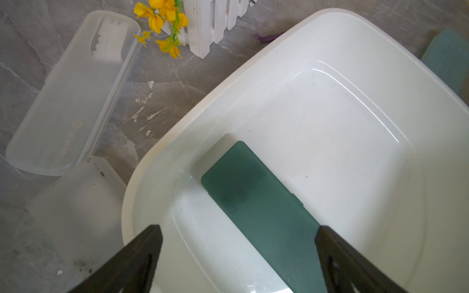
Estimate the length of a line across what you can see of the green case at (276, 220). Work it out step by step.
Actual size: about 7.2 cm
Edges: (251, 243), (299, 201)
Size in the image = sqrt((299 - 251)^2 + (243 - 201)^2) = 64 px
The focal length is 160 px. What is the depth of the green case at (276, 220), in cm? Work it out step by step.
Depth = focal length * actual size / size in the image = 160 * 7.2 / 64 = 18.0 cm
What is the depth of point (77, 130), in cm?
19.9
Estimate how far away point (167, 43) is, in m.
0.191
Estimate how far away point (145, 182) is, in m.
0.129
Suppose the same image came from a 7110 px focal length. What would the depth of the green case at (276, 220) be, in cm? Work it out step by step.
Depth = focal length * actual size / size in the image = 7110 * 7.2 / 64 = 799.9 cm
